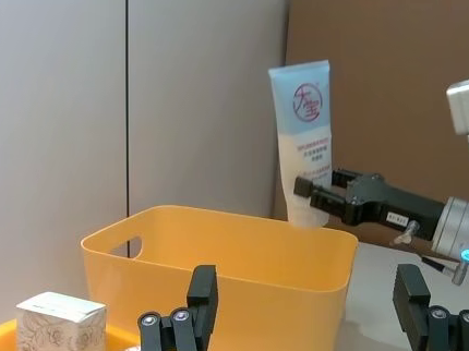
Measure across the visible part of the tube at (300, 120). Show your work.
True size ≈ 17.1 cm
Edges: (299, 64), (304, 225)
Size in pixels = √((304 − 299)² + (225 − 64)²) = 161 px
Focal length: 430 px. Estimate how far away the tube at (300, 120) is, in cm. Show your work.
Depth = focal length × true size ÷ size in pixels = 430 × 17.1 ÷ 161 = 45.7 cm
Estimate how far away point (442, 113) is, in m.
0.79
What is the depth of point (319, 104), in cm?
44.4
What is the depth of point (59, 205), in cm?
48.6
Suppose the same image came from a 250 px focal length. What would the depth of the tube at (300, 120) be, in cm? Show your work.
Depth = focal length × true size ÷ size in pixels = 250 × 17.1 ÷ 161 = 26.6 cm
